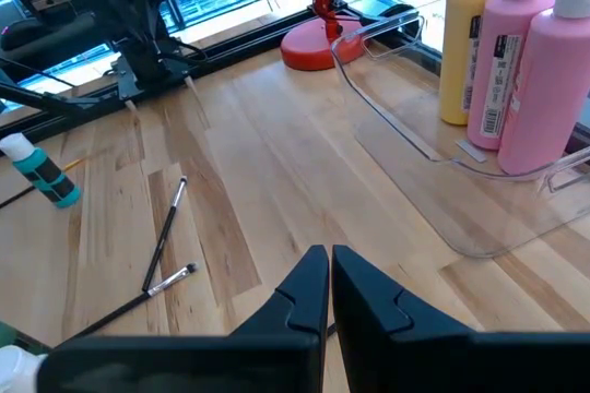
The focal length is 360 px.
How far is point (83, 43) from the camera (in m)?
0.813
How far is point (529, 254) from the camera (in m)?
0.280
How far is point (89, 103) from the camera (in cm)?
60.1
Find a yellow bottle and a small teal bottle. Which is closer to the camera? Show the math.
Yellow bottle: at (463, 67), depth ≈ 34.6 cm
Small teal bottle: at (34, 164), depth ≈ 40.5 cm
Compare the depths: 34.6 < 40.5
Closer: yellow bottle
